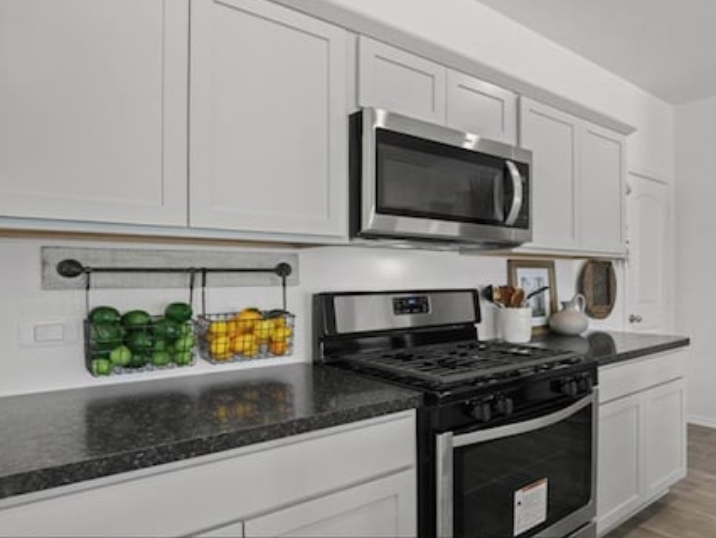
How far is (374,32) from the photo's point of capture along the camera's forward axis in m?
1.84

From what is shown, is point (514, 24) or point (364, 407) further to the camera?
point (514, 24)

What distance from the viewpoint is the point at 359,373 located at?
183 cm

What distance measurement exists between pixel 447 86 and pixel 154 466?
1612mm

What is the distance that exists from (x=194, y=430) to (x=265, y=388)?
417mm

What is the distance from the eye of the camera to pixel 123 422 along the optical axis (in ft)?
4.27

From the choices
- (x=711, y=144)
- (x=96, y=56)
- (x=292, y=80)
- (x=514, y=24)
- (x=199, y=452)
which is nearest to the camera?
(x=199, y=452)

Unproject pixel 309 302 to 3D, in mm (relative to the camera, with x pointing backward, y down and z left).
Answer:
(-2076, 125, 173)

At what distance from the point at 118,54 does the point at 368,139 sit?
28.4 inches

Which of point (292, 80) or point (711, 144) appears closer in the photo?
point (292, 80)

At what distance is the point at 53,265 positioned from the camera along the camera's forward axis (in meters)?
1.64

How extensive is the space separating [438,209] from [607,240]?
1.33 meters

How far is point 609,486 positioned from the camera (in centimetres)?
220

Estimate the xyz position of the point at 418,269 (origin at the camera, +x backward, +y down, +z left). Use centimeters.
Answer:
(-241, 0, -27)

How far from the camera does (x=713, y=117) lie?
155 inches

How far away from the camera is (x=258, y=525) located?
125cm

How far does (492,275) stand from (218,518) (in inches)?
73.8

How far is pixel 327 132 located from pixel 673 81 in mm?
3147

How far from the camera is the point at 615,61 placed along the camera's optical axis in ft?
11.1

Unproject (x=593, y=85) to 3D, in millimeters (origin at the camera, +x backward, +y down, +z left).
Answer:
(-3468, -1221, -1567)

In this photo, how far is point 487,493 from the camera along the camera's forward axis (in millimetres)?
1644

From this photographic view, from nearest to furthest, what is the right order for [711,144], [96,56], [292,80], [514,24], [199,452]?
[199,452] → [96,56] → [292,80] → [514,24] → [711,144]

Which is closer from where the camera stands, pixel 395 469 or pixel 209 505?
pixel 209 505
